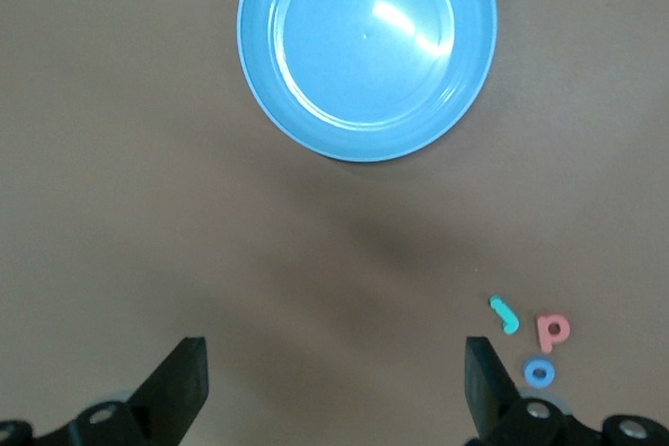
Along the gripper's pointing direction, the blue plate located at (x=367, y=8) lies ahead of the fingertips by 20.0 cm.
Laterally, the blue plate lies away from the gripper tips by 1.2 cm to the right.
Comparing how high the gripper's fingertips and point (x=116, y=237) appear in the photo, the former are lower.
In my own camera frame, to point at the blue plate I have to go up.
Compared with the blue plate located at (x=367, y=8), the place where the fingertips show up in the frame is lower.
